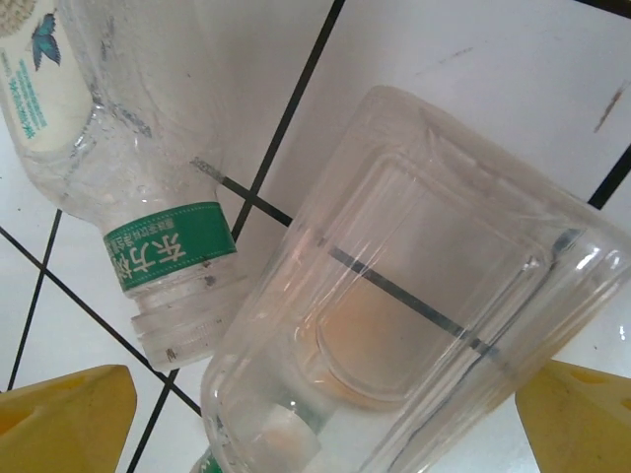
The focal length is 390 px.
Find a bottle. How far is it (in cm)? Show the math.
Location: (435, 268)
Opposite edges: (274, 257), (509, 395)
Size in pixels = √((509 − 274)² + (395 − 257)²) = 273 px
True size ≈ 9.3 cm
Depth = focal length × true size ÷ size in pixels = 390 × 9.3 ÷ 273 = 13.3 cm
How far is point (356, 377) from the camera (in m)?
0.143
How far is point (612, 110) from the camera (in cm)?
10.5
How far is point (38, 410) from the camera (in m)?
0.069
